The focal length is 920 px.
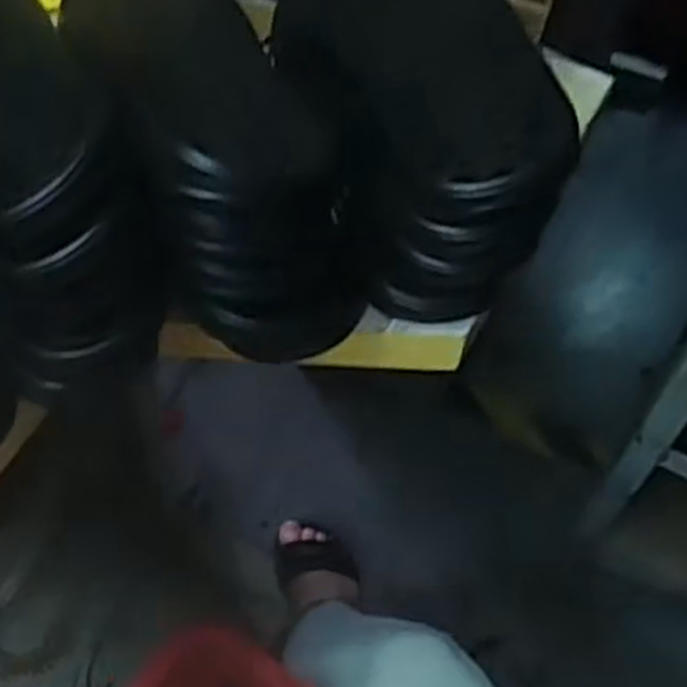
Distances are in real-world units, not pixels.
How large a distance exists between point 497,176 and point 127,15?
24.3 cm

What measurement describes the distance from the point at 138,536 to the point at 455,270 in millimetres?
632

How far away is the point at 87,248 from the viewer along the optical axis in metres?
0.439

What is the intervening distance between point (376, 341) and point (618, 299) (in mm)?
1041

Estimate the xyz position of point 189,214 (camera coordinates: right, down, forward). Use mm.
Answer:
(-76, -62, 444)

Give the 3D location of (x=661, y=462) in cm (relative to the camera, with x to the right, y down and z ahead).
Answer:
(30.0, 11.5, 90.9)

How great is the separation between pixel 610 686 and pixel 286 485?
50.8 centimetres

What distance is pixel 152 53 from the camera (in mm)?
508

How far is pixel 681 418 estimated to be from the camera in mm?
856

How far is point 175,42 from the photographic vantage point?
528mm

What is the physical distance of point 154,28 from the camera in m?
0.543

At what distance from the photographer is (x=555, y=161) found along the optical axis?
485 millimetres

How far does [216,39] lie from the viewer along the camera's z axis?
0.551m

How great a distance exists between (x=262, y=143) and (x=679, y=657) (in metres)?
1.026

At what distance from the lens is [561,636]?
1273 millimetres

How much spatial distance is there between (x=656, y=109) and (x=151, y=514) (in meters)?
1.156

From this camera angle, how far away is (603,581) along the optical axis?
49.98 inches

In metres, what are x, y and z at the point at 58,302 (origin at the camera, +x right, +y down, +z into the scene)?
(-0.145, -0.021, 0.455)
